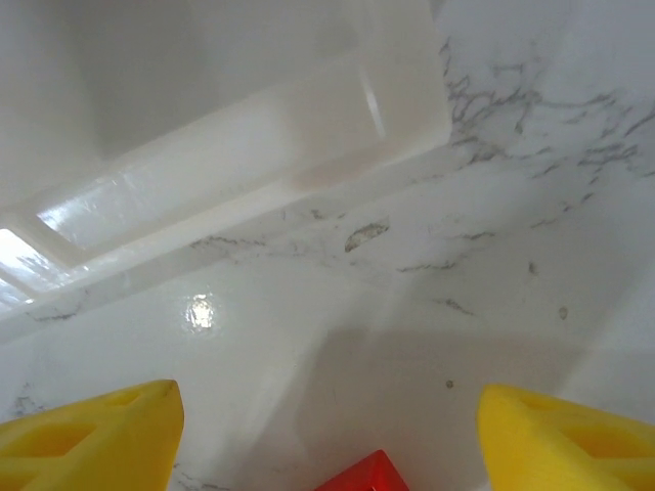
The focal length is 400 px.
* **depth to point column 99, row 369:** 14.5 centimetres
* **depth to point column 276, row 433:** 12.8 centimetres
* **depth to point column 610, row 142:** 11.0 centimetres
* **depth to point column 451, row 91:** 12.1 centimetres
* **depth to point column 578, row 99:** 11.2 centimetres
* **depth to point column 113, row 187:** 9.4 centimetres
